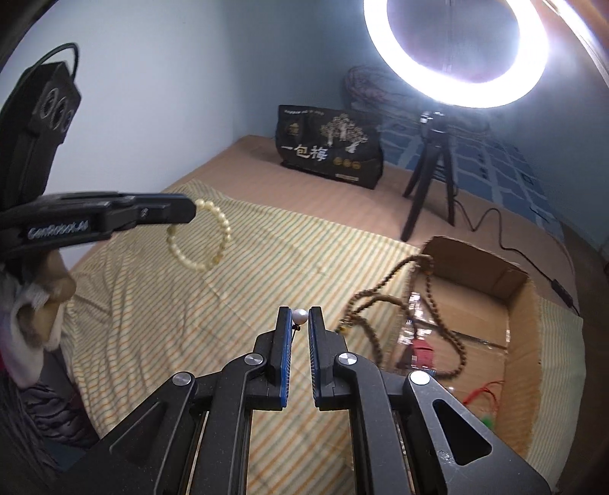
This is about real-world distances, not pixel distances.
* **line length point (114,338) to point (414,380):** 0.36 m.
* **line length point (394,258) to point (302,134):** 0.32 m.
* **line length point (324,172) to point (237,431):** 0.48 m.
* **point (414,380) depth estimate:** 0.06 m.
* **depth offset point (394,258) relative to point (237,431):** 0.26 m.
* **farther from viewpoint point (114,338) vs point (324,172):** Point (324,172).
